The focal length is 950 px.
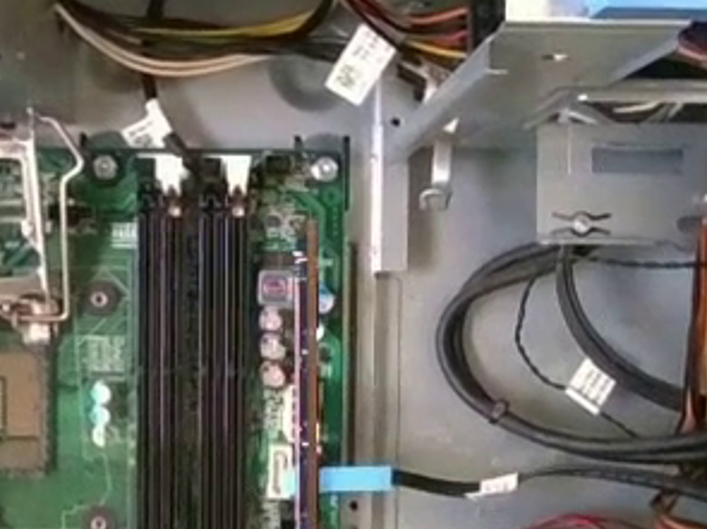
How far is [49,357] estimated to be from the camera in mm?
303

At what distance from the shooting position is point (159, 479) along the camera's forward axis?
301 mm

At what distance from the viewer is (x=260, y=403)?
31.0cm

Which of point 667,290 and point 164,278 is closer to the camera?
point 164,278

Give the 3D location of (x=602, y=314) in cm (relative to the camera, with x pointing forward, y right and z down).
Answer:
(33.5, 8.4, 1.8)

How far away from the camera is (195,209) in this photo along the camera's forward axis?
11.95 inches

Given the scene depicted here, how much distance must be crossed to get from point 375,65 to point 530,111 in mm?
57

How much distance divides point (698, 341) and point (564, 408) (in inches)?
2.71

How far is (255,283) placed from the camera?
309 mm

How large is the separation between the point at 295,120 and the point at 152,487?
132 millimetres

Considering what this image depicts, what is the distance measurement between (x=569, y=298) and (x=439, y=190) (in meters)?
0.05

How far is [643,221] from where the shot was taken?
0.28 metres

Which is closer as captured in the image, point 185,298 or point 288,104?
point 185,298

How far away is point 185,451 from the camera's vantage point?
304 millimetres

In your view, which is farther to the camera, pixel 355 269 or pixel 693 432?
pixel 355 269

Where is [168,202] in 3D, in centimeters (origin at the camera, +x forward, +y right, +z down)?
(30.0, -5.9, -2.0)

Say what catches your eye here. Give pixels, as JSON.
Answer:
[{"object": "ram", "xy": [307, 429]}]

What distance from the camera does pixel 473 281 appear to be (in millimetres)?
329
